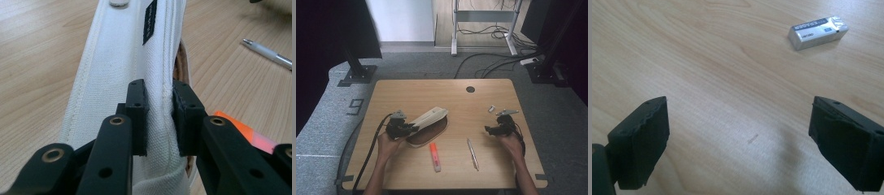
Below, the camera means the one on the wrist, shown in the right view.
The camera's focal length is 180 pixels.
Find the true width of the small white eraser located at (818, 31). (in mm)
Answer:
20 millimetres
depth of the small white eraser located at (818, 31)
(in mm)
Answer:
143 millimetres
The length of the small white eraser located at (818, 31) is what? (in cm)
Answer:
4.5 centimetres
